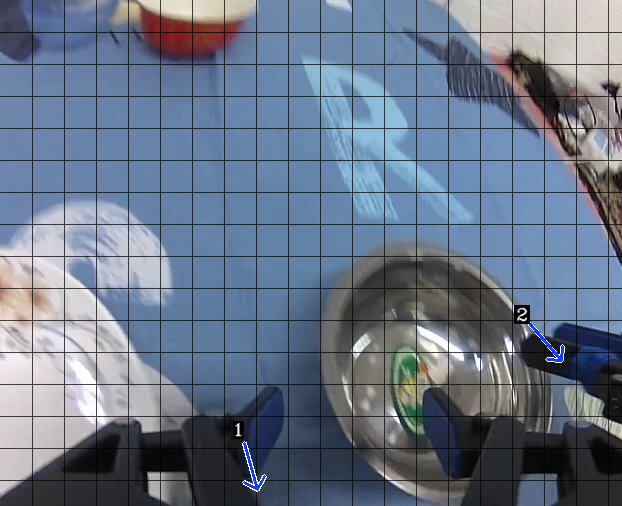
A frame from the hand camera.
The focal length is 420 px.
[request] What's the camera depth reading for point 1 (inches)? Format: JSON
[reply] {"value_in": 7.1}
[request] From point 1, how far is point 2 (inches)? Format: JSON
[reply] {"value_in": 6.5}
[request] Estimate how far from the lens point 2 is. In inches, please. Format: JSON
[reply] {"value_in": 7.0}
